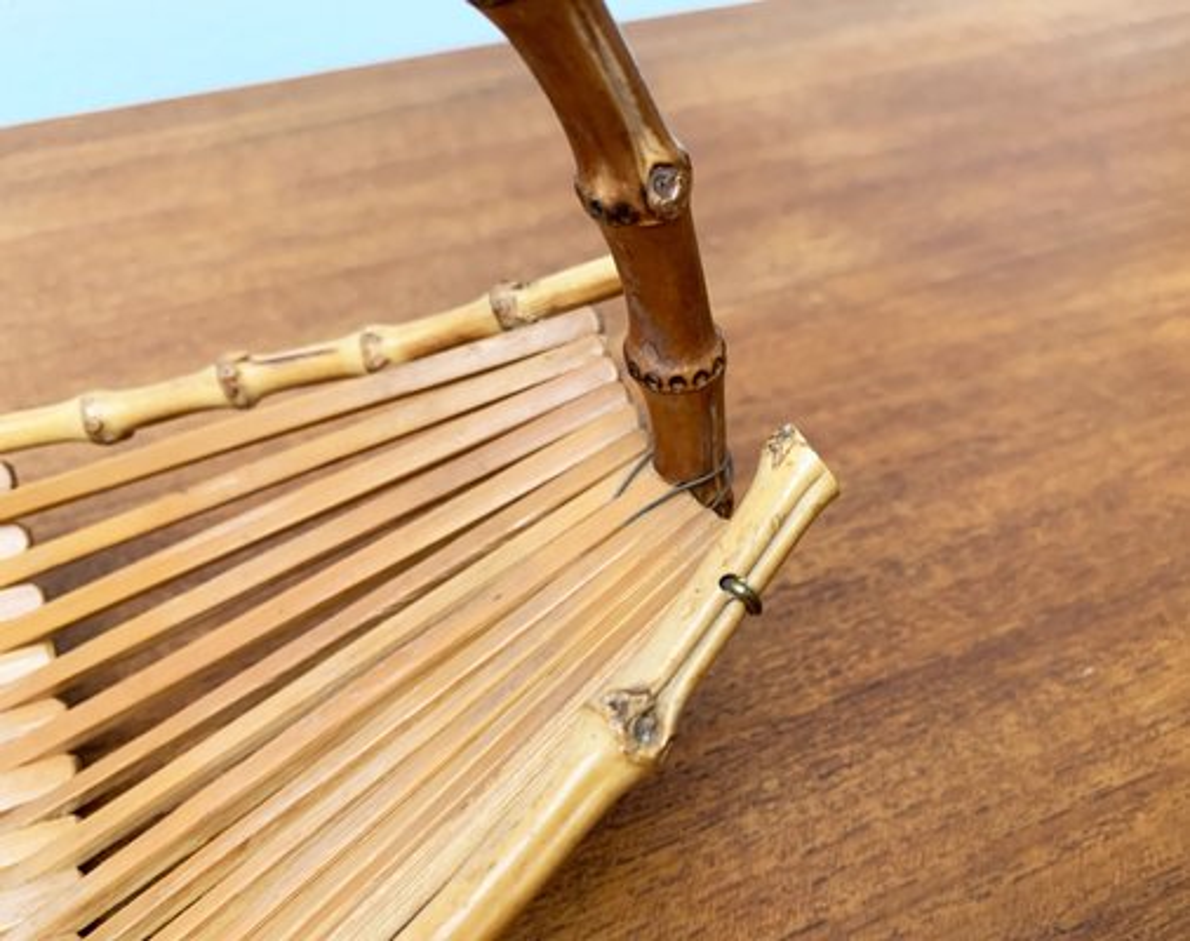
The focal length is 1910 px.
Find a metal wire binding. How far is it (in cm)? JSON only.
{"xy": [683, 485], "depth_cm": 31.5}
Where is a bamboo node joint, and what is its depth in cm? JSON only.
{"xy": [680, 372], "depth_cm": 29.8}
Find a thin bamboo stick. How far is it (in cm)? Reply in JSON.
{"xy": [297, 735], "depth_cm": 29.5}
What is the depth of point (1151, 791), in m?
0.334
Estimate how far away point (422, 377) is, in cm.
33.2
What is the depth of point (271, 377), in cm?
33.5
